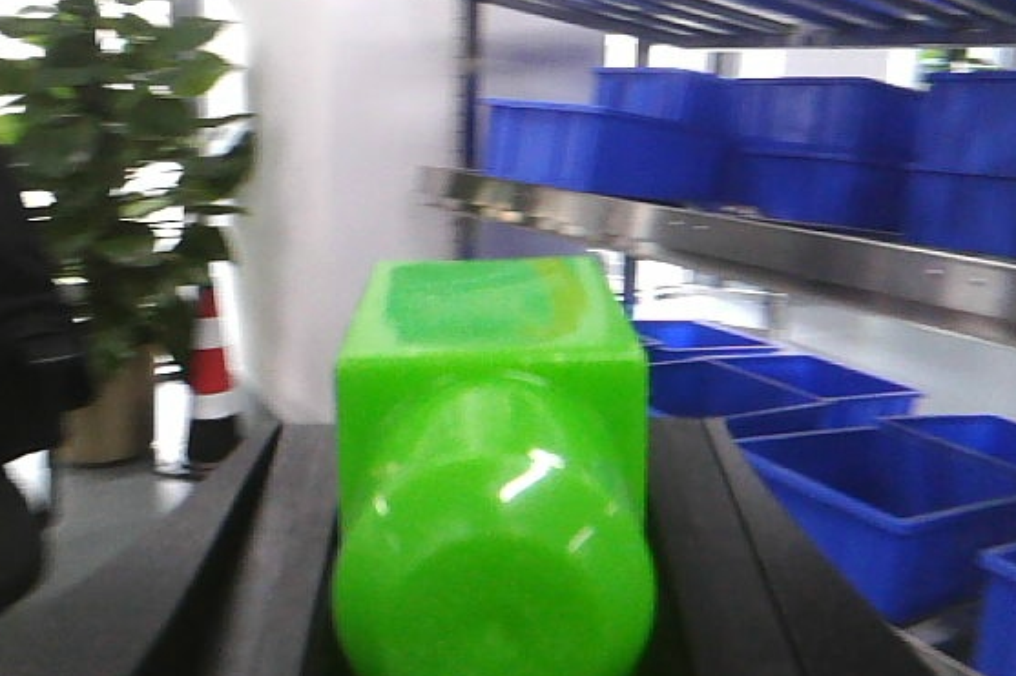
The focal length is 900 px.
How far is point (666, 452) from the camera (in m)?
0.10
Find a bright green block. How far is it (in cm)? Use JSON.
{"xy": [493, 447], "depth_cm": 7.8}
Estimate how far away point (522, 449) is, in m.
0.08
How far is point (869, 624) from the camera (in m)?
0.07
